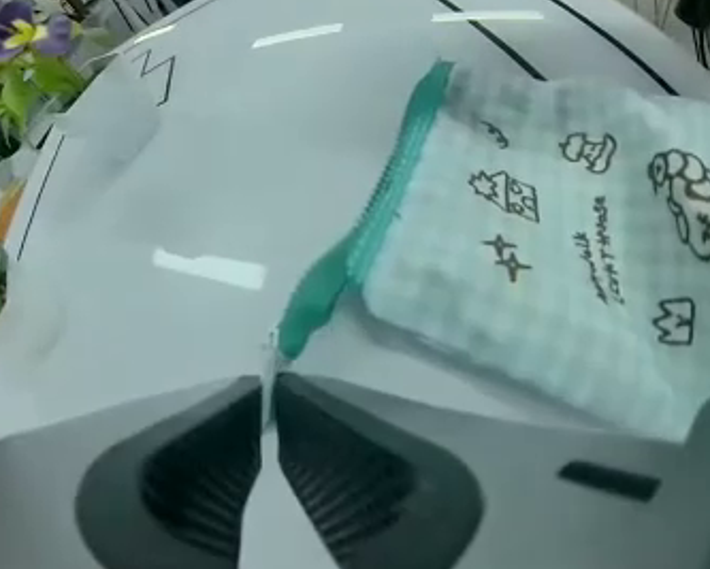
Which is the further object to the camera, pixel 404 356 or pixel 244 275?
pixel 244 275

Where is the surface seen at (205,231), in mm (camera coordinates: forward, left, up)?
(165, 83, 28)

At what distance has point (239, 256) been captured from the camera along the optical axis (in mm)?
156

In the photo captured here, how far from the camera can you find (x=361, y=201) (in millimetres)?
155

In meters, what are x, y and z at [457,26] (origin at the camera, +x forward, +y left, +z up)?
(0.189, -0.084, 0.175)

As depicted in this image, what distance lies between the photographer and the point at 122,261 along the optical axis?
0.552 feet

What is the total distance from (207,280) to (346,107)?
0.131m

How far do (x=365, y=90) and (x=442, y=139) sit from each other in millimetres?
69

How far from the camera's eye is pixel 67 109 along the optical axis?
0.148m

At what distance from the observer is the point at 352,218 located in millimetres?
153

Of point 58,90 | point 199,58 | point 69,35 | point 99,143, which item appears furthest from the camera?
point 199,58

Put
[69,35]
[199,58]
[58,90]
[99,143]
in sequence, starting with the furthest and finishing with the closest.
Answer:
[199,58]
[99,143]
[58,90]
[69,35]

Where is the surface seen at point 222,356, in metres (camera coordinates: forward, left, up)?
(0.139, 0.058, -0.035)

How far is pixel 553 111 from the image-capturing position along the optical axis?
14.5 cm

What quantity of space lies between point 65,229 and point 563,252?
322 mm

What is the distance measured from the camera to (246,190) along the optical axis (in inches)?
6.68

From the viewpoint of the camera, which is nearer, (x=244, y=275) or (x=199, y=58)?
(x=244, y=275)

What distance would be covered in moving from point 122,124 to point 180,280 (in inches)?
5.45

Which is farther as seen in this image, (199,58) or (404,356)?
(199,58)

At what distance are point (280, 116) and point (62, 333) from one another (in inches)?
8.15

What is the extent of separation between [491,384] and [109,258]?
0.717ft

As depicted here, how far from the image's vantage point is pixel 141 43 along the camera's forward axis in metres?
0.292

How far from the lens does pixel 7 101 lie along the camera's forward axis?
0.099 meters
